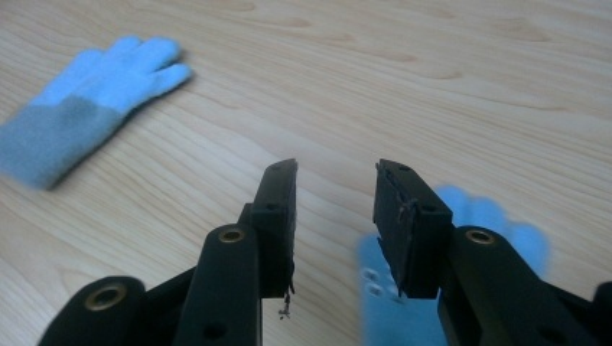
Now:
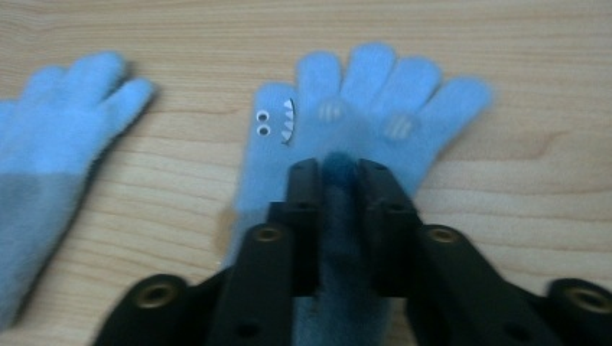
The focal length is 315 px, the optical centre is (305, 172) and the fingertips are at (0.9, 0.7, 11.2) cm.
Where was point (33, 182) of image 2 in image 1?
[93, 108]
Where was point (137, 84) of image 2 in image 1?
[181, 67]
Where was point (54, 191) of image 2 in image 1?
[103, 118]
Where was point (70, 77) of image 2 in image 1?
[141, 48]
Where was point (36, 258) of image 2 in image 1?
[78, 154]
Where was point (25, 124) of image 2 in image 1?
[102, 69]
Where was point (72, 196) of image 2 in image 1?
[112, 125]
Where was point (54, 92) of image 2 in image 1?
[128, 55]
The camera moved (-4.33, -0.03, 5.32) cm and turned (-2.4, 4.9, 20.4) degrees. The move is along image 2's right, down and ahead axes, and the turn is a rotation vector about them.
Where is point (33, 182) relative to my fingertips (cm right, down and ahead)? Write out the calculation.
Same point in image 1: (93, 108)
Lens distortion: small
Without the rotation = (93, 108) rotated by (2.4, -4.9, -20.4) degrees = (38, 179)
Shift in x = 38 - 33 = 5 px, too small to triangulate
Estimated depth ≈ 12.7 cm
Right of the camera = (x - centre x) × depth / focal length = (33 - 305) × 12.7 / 315 = -11.0 cm
Down from the camera = (y - centre y) × depth / focal length = (182 - 172) × 12.7 / 315 = 0.4 cm
Offset = (right, down, depth) - fingertips = (-11.0, 0.4, 12.7) - (0.9, 0.7, 11.2) = (-11.9, -0.3, 1.5) cm
Between the fingers? no
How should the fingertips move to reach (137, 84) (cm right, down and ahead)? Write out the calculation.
Same point in image 1: (181, 67)
Lens distortion: small
Without the rotation = (181, 67) rotated by (2.4, -4.9, -20.4) degrees = (114, 105)
Shift in x = 114 - 137 = -23 px
Pixels from centre = 114 - 305 = -191 px
Depth = (focal length × move right - pixels from centre × move ahead) / shift = (315 × (-4.33) - (-191) × 5.32) / (-23) = (-1363.95 - (-1016.12)) / (-23) = -347.83 / (-23) = 15.1 cm
Right of the camera = (x - centre x) × depth / focal length = (137 - 305) × 15.1 / 315 = -8.1 cm
Down from the camera = (y - centre y) × depth / focal length = (84 - 172) × 15.1 / 315 = -4.2 cm
Offset = (right, down, depth) - fingertips = (-8.1, -4.2, 15.1) - (0.9, 0.7, 11.2) = (-9.0, -4.9, 3.9) cm
Between the fingers? no
